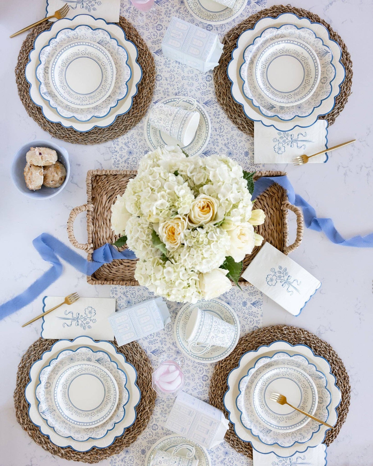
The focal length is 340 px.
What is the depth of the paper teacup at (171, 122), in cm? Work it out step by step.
Opposite edges: (148, 115), (196, 130)
Physical size ≈ 16.7 cm
Apparent size = √((196 - 148)² + (130 - 115)²) = 50 px
Distance from the camera = focal length × physical size / apparent size = 340 × 16.7 / 50 = 113.6 cm
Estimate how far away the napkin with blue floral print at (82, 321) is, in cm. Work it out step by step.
Opposite edges: (42, 309), (115, 311)
Physical size ≈ 26.2 cm
Apparent size = √((115 - 42)² + (311 - 309)²) = 73 px
Distance from the camera = focal length × physical size / apparent size = 340 × 26.2 / 73 = 122.0 cm
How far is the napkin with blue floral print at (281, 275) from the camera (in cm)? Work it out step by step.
Opposite edges: (254, 257), (309, 299)
Physical size ≈ 24.2 cm
Apparent size = √((309 - 254)² + (299 - 257)²) = 69 px
Distance from the camera = focal length × physical size / apparent size = 340 × 24.2 / 69 = 119.2 cm
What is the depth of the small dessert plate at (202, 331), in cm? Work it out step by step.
Opposite edges: (173, 331), (239, 331)
Physical size ≈ 23.7 cm
Apparent size = 239 - 173 = 66 px
Distance from the camera = focal length × physical size / apparent size = 340 × 23.7 / 66 = 122.1 cm
